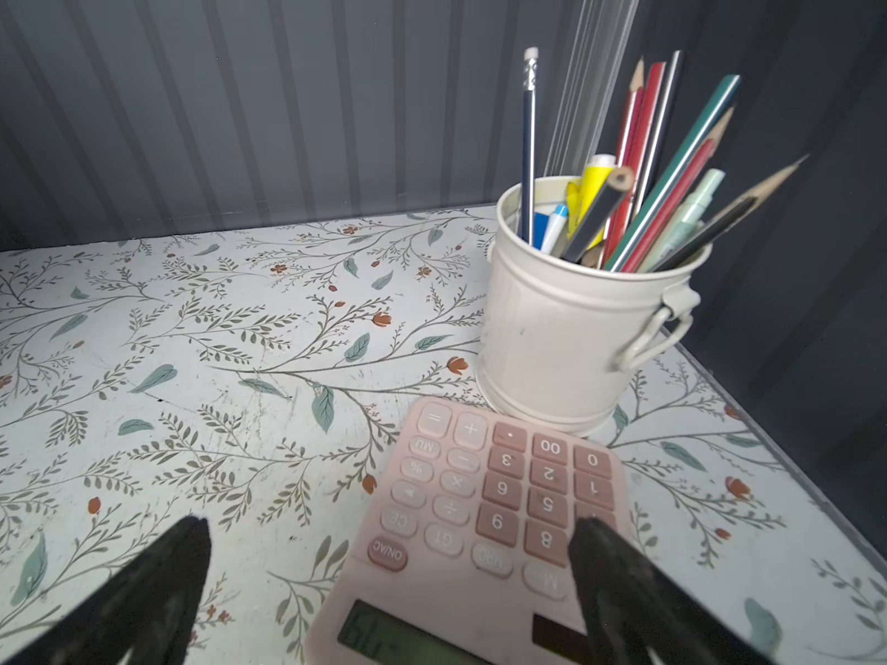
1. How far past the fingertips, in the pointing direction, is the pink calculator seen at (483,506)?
~62 millimeters
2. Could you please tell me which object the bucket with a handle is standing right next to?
The bucket is standing right next to the pink calculator.
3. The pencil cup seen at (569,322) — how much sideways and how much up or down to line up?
84 millimeters right, 11 millimeters up
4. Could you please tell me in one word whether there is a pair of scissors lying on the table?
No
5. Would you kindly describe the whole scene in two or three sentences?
A pink calculator and a white metal bucket full of pencils and other writing tools sit on a white surface with a pattern of leaves and small orange-red flowers. Dark grey ribbed panels stand behind and to the right of the surface. Two dark, blurry gripper fingers show at the bottom of the view.
